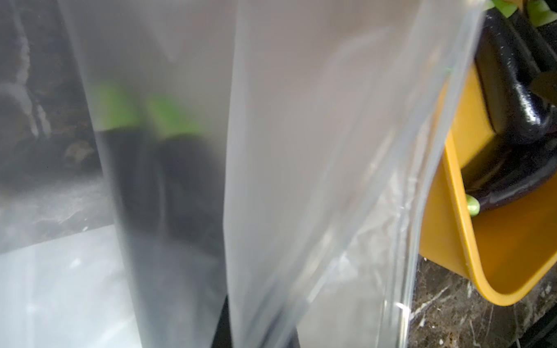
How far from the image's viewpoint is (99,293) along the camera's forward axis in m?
0.15

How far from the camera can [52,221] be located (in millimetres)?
138

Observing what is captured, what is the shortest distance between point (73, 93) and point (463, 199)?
0.24 meters

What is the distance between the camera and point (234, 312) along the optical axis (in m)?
0.08

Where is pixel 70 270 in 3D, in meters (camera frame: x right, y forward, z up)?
(-0.118, 0.145, -0.051)

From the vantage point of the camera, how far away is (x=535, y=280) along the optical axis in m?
0.26

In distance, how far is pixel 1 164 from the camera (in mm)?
124

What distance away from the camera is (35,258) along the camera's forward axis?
13.6cm

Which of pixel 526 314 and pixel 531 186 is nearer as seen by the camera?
pixel 531 186

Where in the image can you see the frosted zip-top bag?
[320,122]

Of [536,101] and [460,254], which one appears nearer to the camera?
[460,254]

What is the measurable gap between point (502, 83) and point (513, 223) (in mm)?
128

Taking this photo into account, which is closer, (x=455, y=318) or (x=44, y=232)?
(x=44, y=232)

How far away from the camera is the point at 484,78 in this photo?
1.027 ft

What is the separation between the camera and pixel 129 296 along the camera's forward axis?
15.9 cm

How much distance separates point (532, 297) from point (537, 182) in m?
0.19

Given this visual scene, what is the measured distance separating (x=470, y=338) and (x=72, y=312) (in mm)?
402

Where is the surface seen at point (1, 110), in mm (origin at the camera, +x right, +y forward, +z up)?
(-144, 121, 30)
